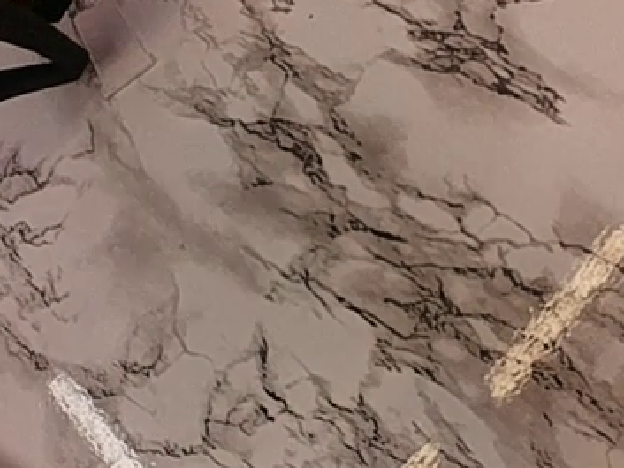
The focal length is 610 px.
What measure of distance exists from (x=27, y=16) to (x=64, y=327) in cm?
12.3

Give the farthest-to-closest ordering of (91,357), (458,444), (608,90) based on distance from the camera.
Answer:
(91,357) → (608,90) → (458,444)

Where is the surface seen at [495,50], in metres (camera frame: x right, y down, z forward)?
(0.070, -0.072, 0.222)

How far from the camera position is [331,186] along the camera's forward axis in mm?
222

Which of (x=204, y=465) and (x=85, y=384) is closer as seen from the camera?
(x=204, y=465)

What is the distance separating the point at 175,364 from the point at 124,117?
0.111 m

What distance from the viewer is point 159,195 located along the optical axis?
0.240m

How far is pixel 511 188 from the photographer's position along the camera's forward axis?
205mm

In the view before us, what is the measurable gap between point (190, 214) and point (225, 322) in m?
0.046

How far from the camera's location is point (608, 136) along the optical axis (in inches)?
7.94

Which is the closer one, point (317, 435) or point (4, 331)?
point (317, 435)

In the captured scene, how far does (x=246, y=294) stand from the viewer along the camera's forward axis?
0.717 feet

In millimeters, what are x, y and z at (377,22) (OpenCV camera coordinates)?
(26, -87, 238)

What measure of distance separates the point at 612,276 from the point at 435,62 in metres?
0.104

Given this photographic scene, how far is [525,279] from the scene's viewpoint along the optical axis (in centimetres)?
19.5

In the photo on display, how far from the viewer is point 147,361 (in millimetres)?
221

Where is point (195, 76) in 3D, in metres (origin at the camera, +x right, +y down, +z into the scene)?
(-0.050, -0.067, 0.252)

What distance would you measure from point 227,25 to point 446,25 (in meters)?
0.094

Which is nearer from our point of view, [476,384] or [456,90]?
[476,384]

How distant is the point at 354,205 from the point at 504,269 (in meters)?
0.058

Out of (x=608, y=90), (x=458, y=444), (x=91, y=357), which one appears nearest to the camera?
(x=458, y=444)

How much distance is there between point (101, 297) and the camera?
0.766 ft

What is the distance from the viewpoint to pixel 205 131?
24.3 cm
